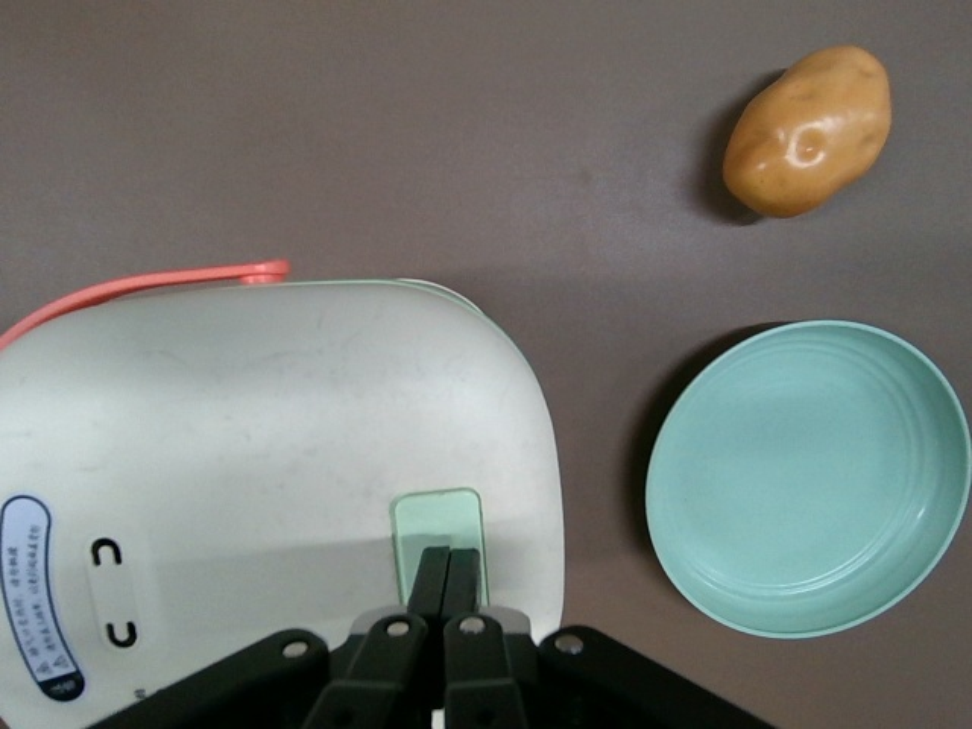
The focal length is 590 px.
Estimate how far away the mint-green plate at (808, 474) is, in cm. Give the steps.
Real size: about 19.7 cm
Edge pixels: (808, 322), (808, 637)
Size in the image = 637 - 322 = 315 px
Depth = focal length * real size / size in the image = 590 * 19.7 / 315 = 36.9 cm
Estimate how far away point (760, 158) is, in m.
0.292
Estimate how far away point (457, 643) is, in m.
0.103
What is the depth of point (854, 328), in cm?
33.3
